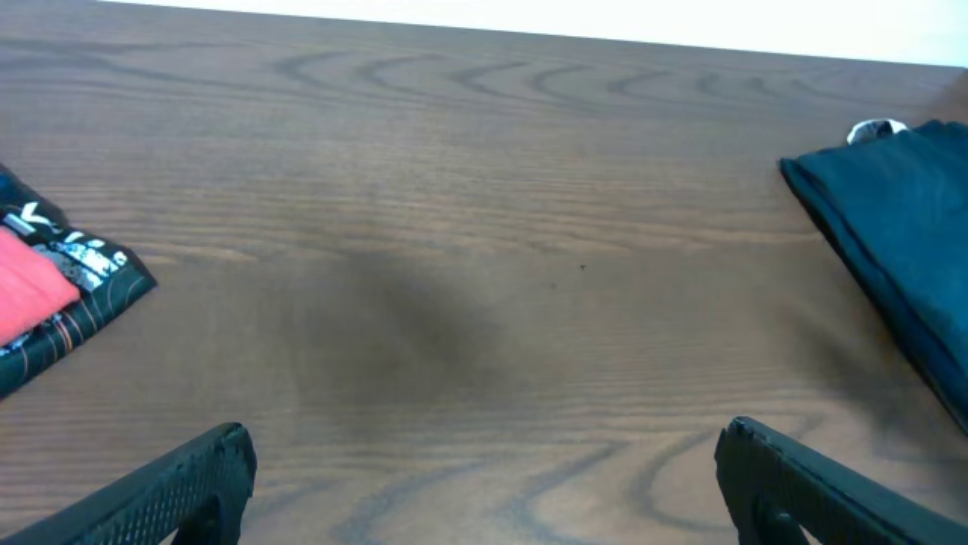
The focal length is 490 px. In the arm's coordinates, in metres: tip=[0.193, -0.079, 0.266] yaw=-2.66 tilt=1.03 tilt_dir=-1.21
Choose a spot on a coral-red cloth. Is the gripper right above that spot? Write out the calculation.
Coral-red cloth: pixel (38, 292)
Spot straight below the gripper: (402, 543)
Offset right in the image ≈ -0.249 m
Offset up in the image ≈ 0.133 m
Image right, in the arm's axes = (cos(yaw), sin(yaw)) = (cos(-2.66), sin(-2.66)) = (-0.886, -0.463)
Image up, in the arm's axes = (-sin(yaw), cos(yaw)) = (0.463, -0.886)
Move = offset right · image right + offset up · image up = -0.249 · (-0.886, -0.463) + 0.133 · (0.463, -0.886) = (0.282, -0.003) m
Target = tip + move = (0.193, -0.079) + (0.282, -0.003) = (0.475, -0.082) m
Distance to move = √(0.282² + (-0.003)²) = 0.282 m
Lined up (within 0.02 m)? 0.282 ≥ 0.02, so no
